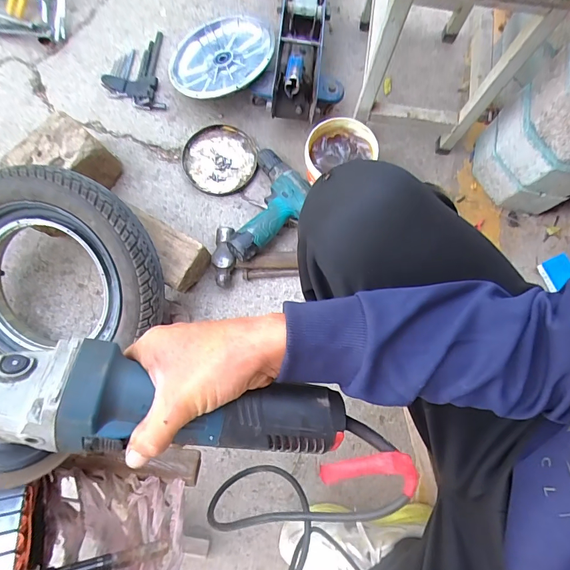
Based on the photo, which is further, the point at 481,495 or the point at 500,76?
the point at 500,76

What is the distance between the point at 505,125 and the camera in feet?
2.194

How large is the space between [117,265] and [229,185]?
0.277m

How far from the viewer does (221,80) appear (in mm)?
724

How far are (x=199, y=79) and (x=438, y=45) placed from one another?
53.0cm

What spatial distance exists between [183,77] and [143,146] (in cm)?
15.8

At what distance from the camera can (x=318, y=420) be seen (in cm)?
29.7

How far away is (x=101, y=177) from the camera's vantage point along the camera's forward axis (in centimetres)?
67.9

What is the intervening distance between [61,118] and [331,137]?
1.504ft

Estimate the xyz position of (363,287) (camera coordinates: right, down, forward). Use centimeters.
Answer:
(6.4, 0.2, 30.2)

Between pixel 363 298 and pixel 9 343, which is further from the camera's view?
pixel 9 343

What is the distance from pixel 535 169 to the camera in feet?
2.085

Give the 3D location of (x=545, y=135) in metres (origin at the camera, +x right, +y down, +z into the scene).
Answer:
(0.421, -0.241, 0.602)

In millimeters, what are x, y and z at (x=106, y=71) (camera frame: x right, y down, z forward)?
(-359, -430, 762)

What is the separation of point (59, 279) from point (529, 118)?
863mm

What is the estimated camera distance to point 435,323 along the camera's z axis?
0.282 meters

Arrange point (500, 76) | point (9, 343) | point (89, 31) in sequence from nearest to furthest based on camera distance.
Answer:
point (500, 76) → point (9, 343) → point (89, 31)

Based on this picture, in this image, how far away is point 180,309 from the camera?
67.1cm

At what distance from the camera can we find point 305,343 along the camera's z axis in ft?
0.848

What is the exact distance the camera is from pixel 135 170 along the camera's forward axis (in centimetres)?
73.1

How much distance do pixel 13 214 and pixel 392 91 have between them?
0.731 m

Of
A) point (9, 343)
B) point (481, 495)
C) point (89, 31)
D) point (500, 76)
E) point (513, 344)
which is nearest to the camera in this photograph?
point (513, 344)
